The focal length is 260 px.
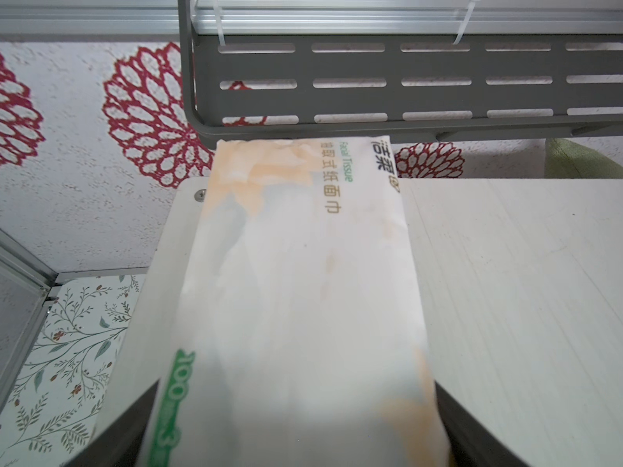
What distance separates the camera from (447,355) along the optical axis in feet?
0.414

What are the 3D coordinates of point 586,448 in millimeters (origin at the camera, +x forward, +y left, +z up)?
(109, -110, -80)

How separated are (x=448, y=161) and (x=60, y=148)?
560mm

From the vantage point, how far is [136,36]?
0.854ft

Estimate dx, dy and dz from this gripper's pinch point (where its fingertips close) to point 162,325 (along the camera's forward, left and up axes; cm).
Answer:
(3.4, 7.2, 0.6)

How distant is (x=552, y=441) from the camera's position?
110mm

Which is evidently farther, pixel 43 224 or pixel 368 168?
pixel 43 224

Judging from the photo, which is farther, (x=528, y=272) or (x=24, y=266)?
(x=24, y=266)

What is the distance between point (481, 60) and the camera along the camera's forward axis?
25.3cm

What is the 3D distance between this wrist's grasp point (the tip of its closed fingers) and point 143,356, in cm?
8.0

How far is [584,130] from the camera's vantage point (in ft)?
0.866

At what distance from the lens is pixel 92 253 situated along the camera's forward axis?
494mm

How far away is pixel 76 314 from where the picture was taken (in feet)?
1.526

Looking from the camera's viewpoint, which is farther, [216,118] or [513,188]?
[216,118]

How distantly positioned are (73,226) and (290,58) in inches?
18.14

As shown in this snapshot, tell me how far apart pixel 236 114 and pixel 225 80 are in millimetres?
32

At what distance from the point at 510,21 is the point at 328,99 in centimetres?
17.7

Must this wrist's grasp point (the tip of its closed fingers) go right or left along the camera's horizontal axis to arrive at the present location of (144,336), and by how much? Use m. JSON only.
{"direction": "left", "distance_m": 0.078}

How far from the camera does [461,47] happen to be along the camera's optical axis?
252 millimetres

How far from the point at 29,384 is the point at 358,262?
0.600 meters

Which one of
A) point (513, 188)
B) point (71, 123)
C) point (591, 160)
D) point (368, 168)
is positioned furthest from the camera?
point (591, 160)

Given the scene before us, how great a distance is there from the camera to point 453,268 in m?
0.157

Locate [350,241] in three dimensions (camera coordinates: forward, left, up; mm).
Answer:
(88, -13, -3)

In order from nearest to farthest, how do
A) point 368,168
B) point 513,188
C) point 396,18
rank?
point 368,168 → point 513,188 → point 396,18

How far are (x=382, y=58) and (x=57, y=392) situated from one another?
2.050 ft

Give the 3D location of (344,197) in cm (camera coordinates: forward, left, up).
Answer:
(9.7, -1.2, 1.3)

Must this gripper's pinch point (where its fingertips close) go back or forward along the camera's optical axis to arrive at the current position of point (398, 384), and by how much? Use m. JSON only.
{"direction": "back", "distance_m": 0.030}
